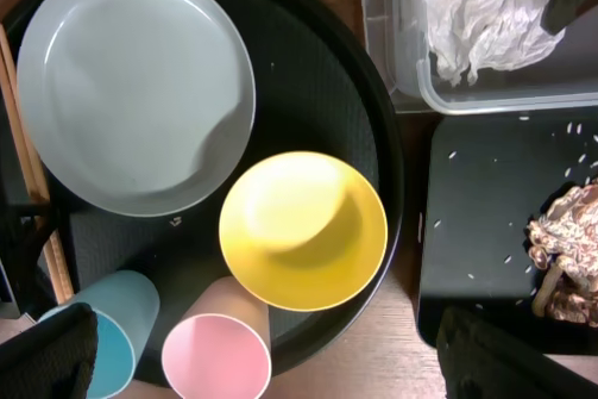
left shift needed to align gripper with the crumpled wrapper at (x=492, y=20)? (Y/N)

N

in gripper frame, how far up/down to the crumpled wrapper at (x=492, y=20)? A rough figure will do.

Shift 6 centimetres up.

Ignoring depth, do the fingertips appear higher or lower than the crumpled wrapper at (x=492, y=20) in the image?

The fingertips are lower in the image.

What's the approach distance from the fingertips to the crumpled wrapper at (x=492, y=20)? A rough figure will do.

20 centimetres or so.

